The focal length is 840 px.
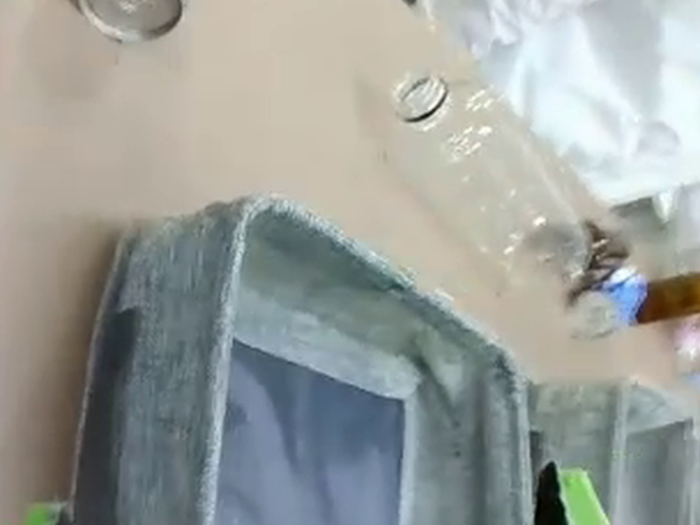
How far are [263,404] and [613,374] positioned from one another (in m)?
0.615

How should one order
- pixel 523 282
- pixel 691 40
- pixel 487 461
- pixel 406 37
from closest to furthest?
pixel 487 461 → pixel 406 37 → pixel 523 282 → pixel 691 40

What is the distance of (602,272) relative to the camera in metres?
0.883

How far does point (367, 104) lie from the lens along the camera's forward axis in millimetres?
601

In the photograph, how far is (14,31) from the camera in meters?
0.351

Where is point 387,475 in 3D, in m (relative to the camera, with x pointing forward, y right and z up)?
(0.507, 0.025, -0.132)

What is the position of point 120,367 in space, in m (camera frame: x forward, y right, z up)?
(0.327, -0.092, -0.042)

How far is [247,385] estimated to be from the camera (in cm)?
41.9

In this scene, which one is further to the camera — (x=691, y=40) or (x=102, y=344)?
(x=691, y=40)

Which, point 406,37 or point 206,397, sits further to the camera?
point 406,37

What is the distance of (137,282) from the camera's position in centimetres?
34.1

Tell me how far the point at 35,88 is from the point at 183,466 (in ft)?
0.614

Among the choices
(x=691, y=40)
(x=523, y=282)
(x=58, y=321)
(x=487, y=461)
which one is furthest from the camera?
(x=691, y=40)

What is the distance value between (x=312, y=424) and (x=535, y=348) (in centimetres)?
35.2

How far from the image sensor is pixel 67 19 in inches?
14.90

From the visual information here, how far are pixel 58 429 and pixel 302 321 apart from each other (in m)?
0.167

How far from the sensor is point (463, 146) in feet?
2.363

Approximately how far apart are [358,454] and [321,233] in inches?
6.83

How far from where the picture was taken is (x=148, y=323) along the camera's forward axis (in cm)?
32.5

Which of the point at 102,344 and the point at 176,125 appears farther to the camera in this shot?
the point at 176,125

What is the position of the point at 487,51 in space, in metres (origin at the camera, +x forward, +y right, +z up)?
(0.959, 0.164, 0.248)

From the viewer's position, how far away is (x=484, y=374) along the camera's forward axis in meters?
0.532

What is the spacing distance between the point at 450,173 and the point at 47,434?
1.444ft
